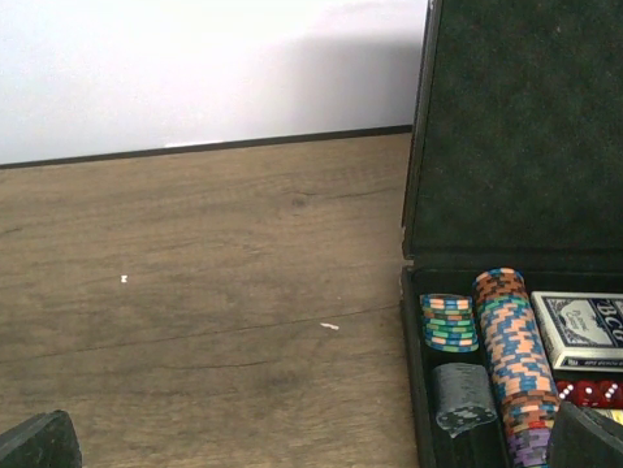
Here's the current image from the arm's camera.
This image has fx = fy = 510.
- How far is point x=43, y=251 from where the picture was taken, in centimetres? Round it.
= 46
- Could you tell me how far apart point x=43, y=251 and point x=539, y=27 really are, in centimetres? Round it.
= 44
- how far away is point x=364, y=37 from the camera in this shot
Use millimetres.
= 523
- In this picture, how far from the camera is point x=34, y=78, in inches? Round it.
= 20
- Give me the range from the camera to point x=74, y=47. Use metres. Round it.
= 0.49
